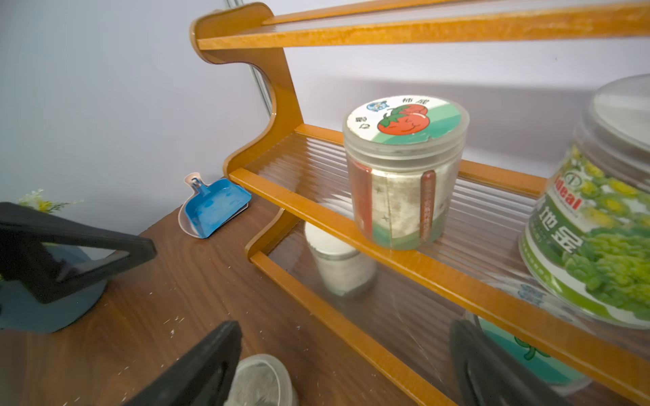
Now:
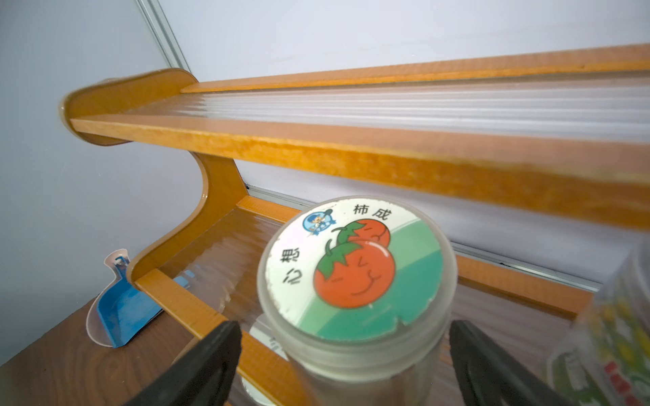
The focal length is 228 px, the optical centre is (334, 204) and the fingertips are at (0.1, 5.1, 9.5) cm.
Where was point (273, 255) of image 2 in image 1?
[350, 119]
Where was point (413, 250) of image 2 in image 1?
[442, 115]
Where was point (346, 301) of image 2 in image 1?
[398, 133]
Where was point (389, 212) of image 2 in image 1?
[427, 100]
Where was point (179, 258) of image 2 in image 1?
[257, 162]
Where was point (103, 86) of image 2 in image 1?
[217, 14]
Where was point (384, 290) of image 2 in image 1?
[421, 129]
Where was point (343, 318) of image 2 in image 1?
[397, 138]
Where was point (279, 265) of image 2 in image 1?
[355, 122]
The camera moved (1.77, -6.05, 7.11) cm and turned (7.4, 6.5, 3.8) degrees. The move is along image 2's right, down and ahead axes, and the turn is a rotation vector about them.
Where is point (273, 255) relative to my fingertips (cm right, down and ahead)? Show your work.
In image 1: (350, 119)
Lens distortion: small, but non-square pixels can throw off triangulation
Depth ≈ 11.0 cm
Right of the camera ≈ -3.0 cm
Down from the camera ≈ 2.3 cm
From the fingertips = (right, down, depth) - fingertips = (-3.0, 2.3, 11.0) - (0.1, 5.1, 9.5) = (-3.1, -2.8, 1.5) cm
Between the fingers? no
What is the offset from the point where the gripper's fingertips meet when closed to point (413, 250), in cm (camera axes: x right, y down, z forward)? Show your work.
In image 1: (442, 115)
Lens distortion: small, but non-square pixels can throw off triangulation
Depth ≈ 10.1 cm
Right of the camera = (x - centre x) · depth / focal length = (413 - 334) · 10.1 / 228 = 3.5 cm
Down from the camera = (y - centre y) · depth / focal length = (250 - 204) · 10.1 / 228 = 2.0 cm
From the fingertips = (right, down, depth) - fingertips = (3.5, 2.0, 10.1) - (0.1, 5.1, 9.5) = (3.4, -3.1, 0.6) cm
Between the fingers? no
